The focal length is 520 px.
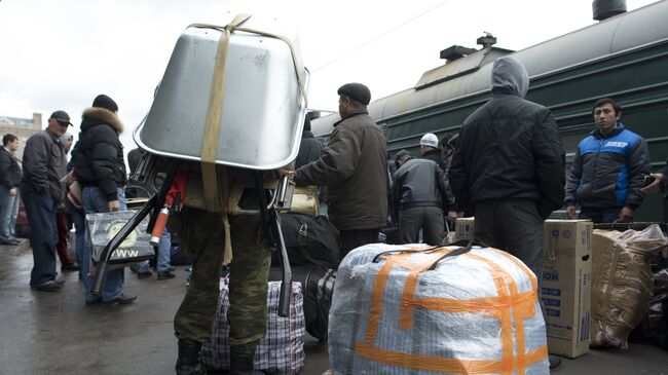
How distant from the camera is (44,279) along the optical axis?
5.00 m

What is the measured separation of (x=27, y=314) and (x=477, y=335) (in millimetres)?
3596

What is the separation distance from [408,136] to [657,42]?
383cm

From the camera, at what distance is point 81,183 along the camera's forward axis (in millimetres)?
4355

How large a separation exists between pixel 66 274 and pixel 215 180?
16.3ft

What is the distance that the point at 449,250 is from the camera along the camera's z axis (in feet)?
7.26

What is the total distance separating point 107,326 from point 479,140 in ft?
9.30

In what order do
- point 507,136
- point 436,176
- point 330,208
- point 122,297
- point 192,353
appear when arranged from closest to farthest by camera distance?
point 192,353 < point 507,136 < point 330,208 < point 122,297 < point 436,176

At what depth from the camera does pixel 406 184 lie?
5246 mm

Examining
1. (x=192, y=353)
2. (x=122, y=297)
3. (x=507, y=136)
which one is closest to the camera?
(x=192, y=353)

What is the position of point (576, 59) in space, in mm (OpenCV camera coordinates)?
(2398, -1273, 5129)

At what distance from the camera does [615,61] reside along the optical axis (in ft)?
15.5

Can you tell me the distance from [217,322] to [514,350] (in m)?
1.50

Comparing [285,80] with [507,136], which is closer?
[285,80]

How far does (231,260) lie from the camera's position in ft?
7.77

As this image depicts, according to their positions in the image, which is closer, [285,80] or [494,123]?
[285,80]

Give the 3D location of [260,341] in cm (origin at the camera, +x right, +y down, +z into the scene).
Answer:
(-37, 78, 261)

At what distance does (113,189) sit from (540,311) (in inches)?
134

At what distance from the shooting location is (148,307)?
14.1 ft

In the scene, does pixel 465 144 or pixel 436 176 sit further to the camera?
pixel 436 176

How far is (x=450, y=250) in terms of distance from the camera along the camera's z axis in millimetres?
2207

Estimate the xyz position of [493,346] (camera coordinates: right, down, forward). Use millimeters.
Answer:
(573, 571, 1854)

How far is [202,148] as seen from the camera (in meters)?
1.98
